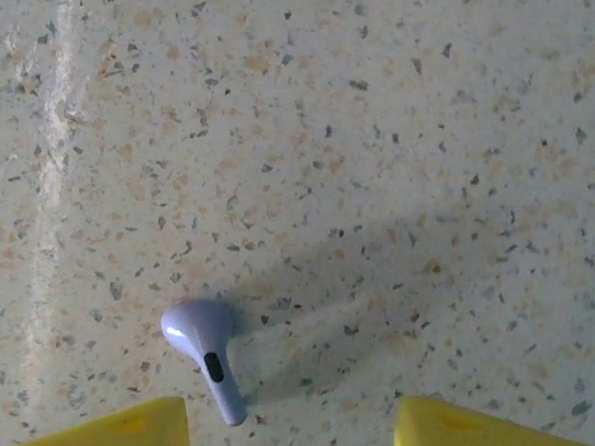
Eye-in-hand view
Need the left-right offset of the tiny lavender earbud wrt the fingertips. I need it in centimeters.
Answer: 2.1 cm to the left
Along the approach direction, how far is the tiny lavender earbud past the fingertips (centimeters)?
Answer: about 2.7 cm
